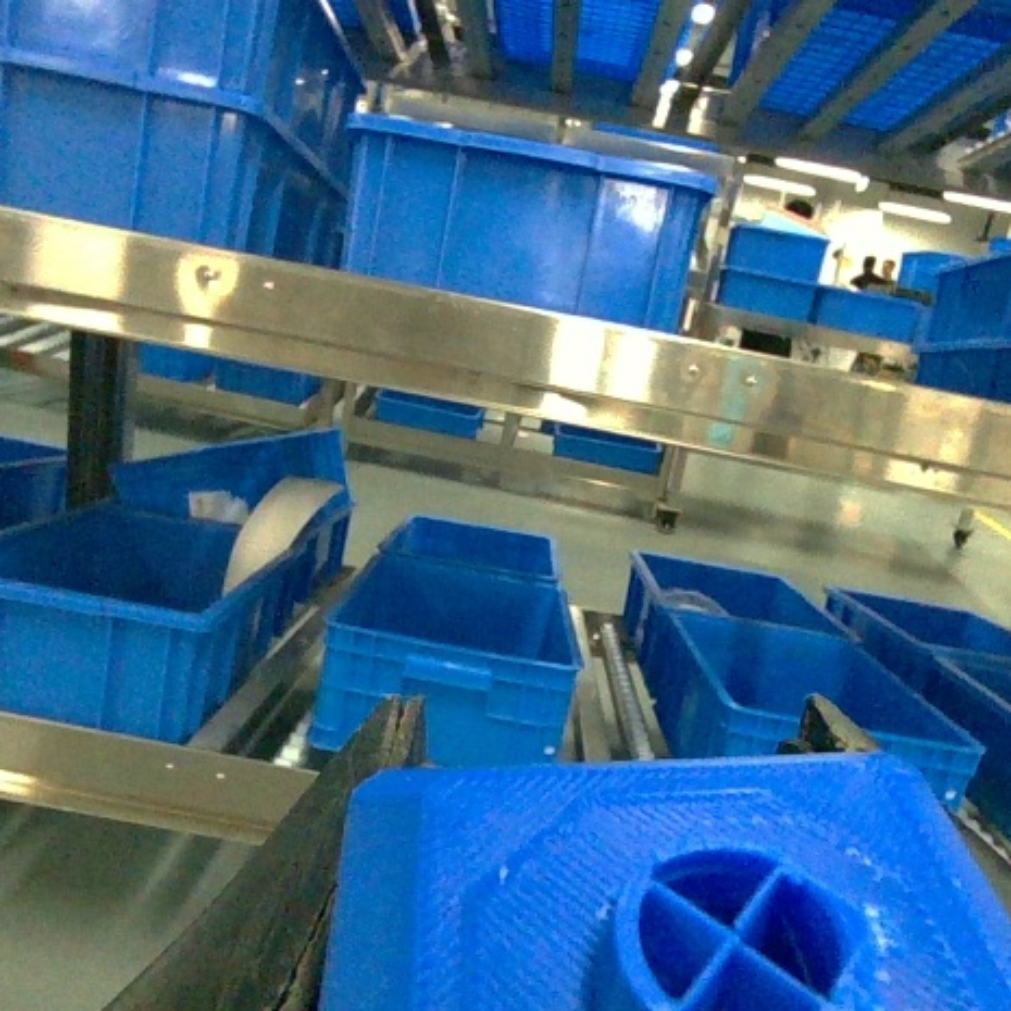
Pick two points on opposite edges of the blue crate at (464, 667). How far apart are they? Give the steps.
Real size ≈ 30.7 cm
Opposite edges: (324, 645), (573, 685)
Apparent size = √((573 − 324)² + (685 − 645)²) = 252 px
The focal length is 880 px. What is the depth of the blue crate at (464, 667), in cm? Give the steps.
Depth = focal length × real size ÷ apparent size = 880 × 30.7 ÷ 252 = 107.2 cm
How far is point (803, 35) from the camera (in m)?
1.249
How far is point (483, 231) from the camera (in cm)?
84.5
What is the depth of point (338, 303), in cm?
84.1
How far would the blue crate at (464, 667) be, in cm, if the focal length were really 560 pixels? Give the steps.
Depth = focal length × real size ÷ apparent size = 560 × 30.7 ÷ 252 = 68.2 cm
